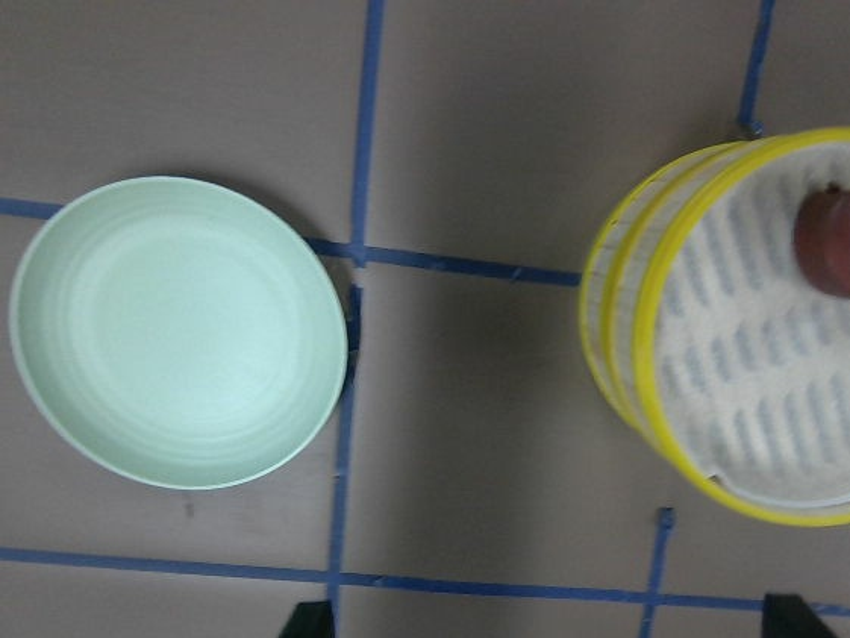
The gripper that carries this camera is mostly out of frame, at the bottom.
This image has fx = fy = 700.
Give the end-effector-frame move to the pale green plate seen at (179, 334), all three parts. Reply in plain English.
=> The fingertips will meet the pale green plate after a gripper-frame move of 217 mm left, 44 mm up and 304 mm forward.
